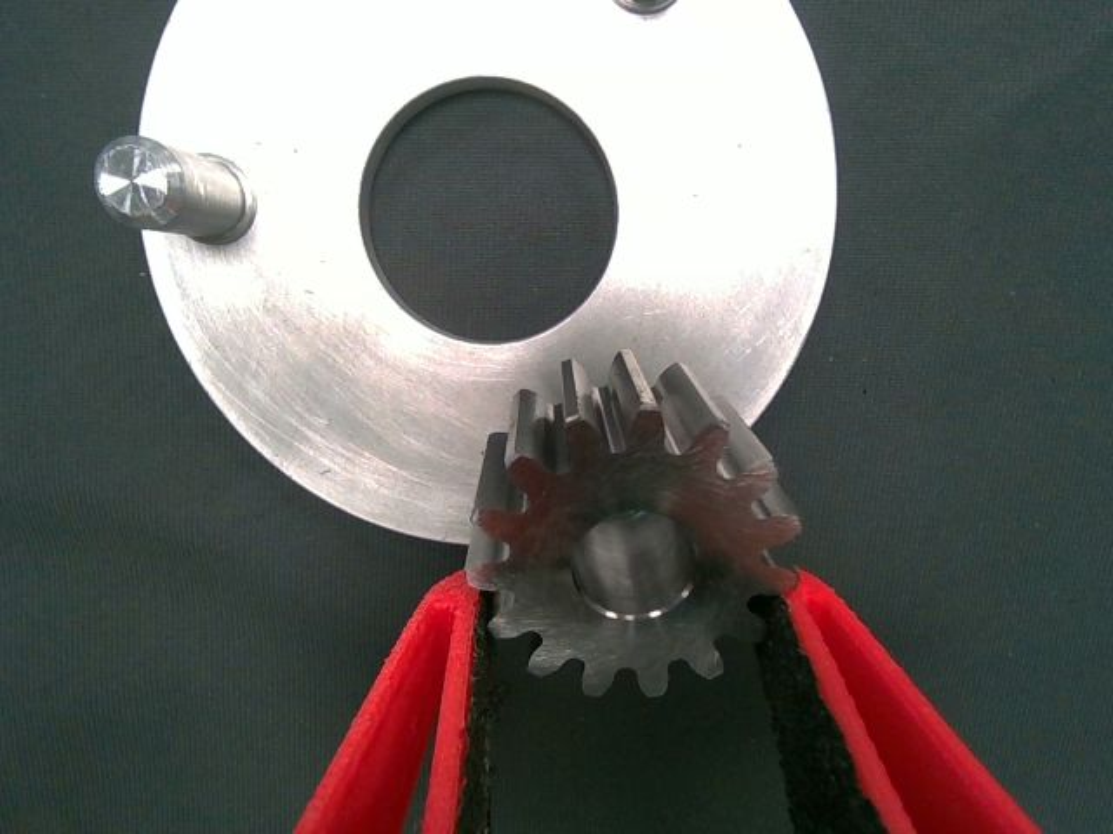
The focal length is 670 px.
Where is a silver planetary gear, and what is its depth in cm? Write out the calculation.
Pixel: (632, 504)
Edge pixels: (511, 424), (732, 635)
Size in the image = √((732 - 511)² + (635 - 424)²) = 306 px
Actual size ≈ 3.9 cm
Distance from the camera = focal length × actual size / size in the image = 670 × 3.9 / 306 = 8.5 cm
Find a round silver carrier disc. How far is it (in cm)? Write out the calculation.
Pixel: (373, 407)
Edge pixels: (152, 271), (825, 271)
Size in the image = 825 - 152 = 673 px
Actual size ≈ 13.7 cm
Distance from the camera = focal length × actual size / size in the image = 670 × 13.7 / 673 = 13.6 cm
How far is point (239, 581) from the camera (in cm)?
15.3
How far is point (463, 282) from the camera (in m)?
0.141
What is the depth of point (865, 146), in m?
0.136
